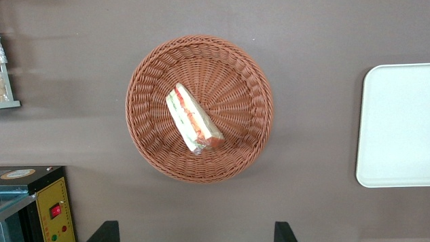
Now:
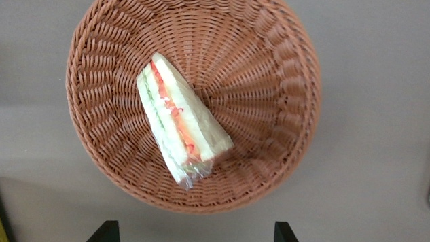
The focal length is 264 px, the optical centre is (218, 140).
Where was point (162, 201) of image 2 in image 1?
[179, 175]
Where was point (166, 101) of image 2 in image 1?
[184, 109]
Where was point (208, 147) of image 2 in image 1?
[209, 132]
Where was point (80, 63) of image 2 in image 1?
[135, 89]
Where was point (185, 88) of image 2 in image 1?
[195, 102]
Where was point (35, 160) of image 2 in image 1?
[94, 152]
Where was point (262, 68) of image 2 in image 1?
[240, 91]
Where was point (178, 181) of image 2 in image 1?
[192, 150]
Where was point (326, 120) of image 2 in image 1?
[282, 123]
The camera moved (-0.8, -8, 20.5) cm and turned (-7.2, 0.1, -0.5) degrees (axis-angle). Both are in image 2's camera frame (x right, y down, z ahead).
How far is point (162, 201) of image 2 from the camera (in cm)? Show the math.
Same point in image 1: (179, 175)
Lens distortion: small
Without the rotation = (179, 175) rotated by (7.2, -0.1, 0.5) degrees = (179, 141)
Disparity in y = 141 - 201 = -60 px
Pixels from centre = 141 - 140 = 1 px
Depth = (focal length * move down - pixels from centre * move ahead) / disparity = (264 * (-8) - 1 * 20.5) / (-60) = (-2112 - 20.5) / (-60) = -2132.5 / (-60) = 35.5 cm
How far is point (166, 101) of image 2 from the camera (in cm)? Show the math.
Same point in image 1: (184, 109)
Lens distortion: small
Without the rotation = (184, 109) rotated by (7.2, -0.1, 0.5) degrees = (183, 74)
Disparity in y = 74 - 101 = -27 px
Pixels from centre = 74 - 140 = -66 px
Depth = (focal length * move down - pixels from centre * move ahead) / disparity = (264 * (-8) - (-66) * 20.5) / (-27) = (-2112 - (-1353)) / (-27) = -759 / (-27) = 28.1 cm
